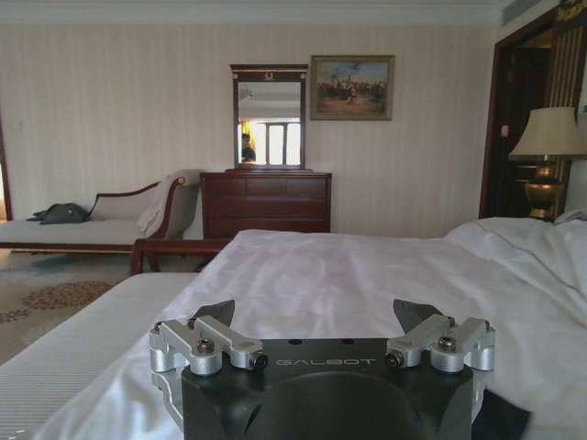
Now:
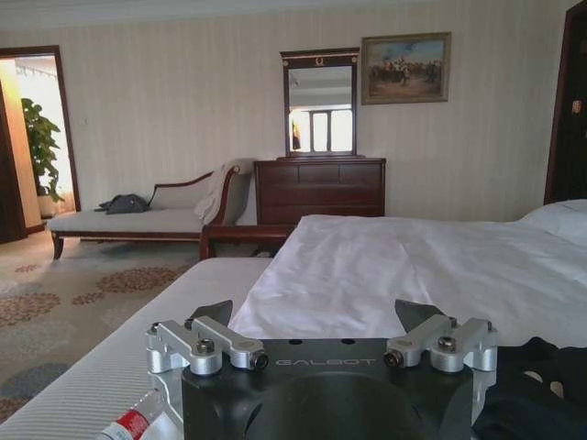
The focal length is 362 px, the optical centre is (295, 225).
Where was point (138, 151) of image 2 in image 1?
[79, 159]
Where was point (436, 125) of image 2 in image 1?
[380, 142]
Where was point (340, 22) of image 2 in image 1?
[290, 39]
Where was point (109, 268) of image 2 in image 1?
[40, 282]
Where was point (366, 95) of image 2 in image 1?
[314, 111]
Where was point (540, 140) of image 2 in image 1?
[475, 160]
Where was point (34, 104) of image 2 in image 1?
out of view
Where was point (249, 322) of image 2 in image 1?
[144, 346]
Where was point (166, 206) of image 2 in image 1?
[107, 217]
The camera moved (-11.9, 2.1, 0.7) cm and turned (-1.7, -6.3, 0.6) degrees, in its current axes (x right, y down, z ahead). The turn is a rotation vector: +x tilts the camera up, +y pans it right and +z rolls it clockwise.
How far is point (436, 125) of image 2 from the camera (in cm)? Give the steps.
Match in image 1: (380, 142)
Lens distortion: small
Without the rotation = (380, 142) rotated by (1.7, 6.3, -0.6) degrees = (423, 127)
Shift in x = 423 - 436 = -13 px
Pixels from centre = 423 - 295 = 128 px
Depth = (focal length * move right - pixels from centre * move ahead) / shift = (362 * (-11.9) - 128 * 0.7) / (-13) = (-4307.8 - 89.6) / (-13) = -4397.4 / (-13) = 338.3 cm
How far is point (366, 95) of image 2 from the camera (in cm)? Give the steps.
Match in image 1: (314, 111)
Lens distortion: small
Without the rotation = (314, 111) rotated by (1.7, 6.3, -0.6) degrees = (353, 97)
Shift in x = 353 - 366 = -13 px
Pixels from centre = 353 - 295 = 58 px
Depth = (focal length * move right - pixels from centre * move ahead) / shift = (362 * (-11.9) - 58 * 0.7) / (-13) = (-4307.8 - 40.6) / (-13) = -4348.4 / (-13) = 334.5 cm
